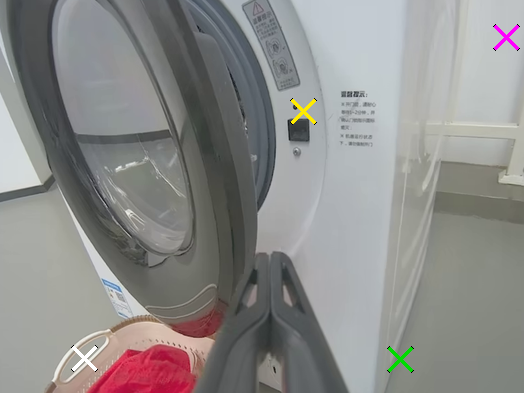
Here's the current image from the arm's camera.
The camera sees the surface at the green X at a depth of 560 mm.
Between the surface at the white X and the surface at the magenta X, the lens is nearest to the surface at the white X.
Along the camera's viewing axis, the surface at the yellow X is 312 mm out.
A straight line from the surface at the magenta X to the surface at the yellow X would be 822 mm long.
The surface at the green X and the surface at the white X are 514 mm apart.
